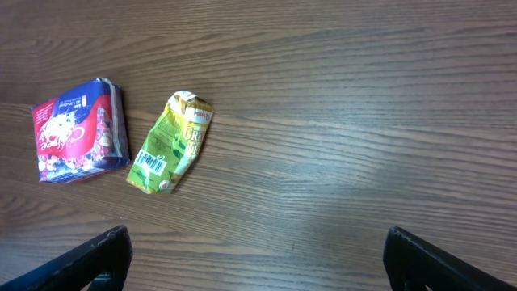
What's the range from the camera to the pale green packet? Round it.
33 cm
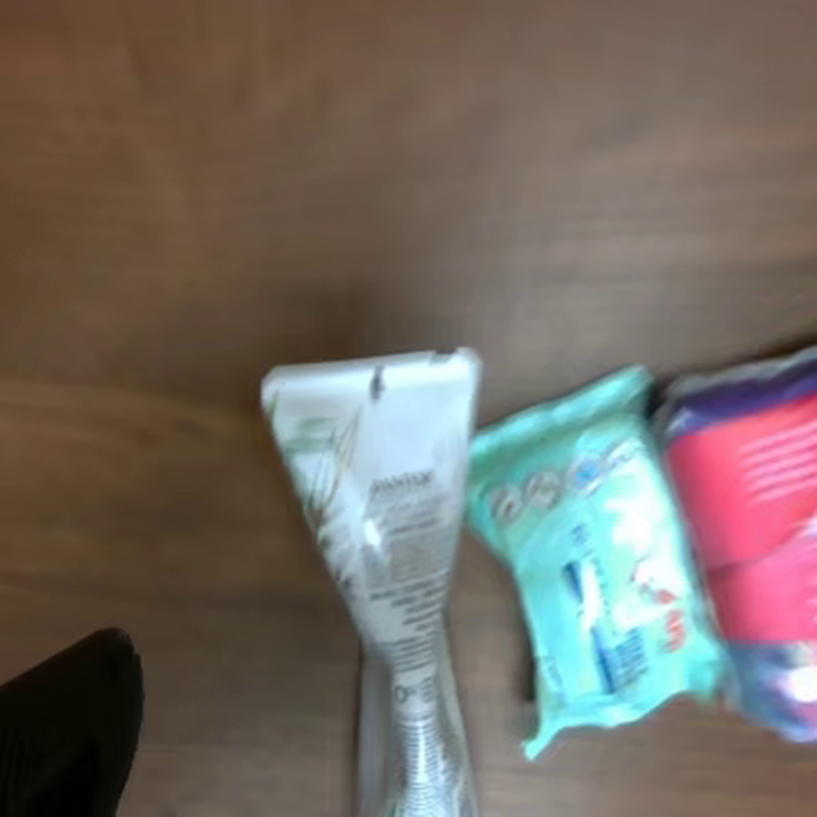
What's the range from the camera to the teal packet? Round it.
26 cm
